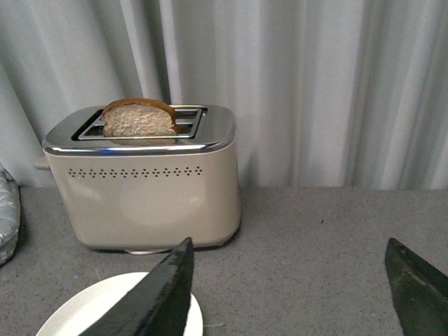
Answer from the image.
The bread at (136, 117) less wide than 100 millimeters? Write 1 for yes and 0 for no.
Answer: 1
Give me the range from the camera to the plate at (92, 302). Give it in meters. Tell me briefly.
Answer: In camera coordinates, the plate at (92, 302) has a depth of 0.411 meters.
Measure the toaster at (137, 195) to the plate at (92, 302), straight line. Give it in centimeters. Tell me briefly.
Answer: The distance from the toaster at (137, 195) to the plate at (92, 302) is 14.5 centimeters.
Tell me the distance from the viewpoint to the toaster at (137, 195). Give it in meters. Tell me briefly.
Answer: The toaster at (137, 195) has a depth from the camera of 0.430 meters.
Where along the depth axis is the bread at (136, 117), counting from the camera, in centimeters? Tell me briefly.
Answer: The camera is separated from the bread at (136, 117) by 41.3 centimeters.
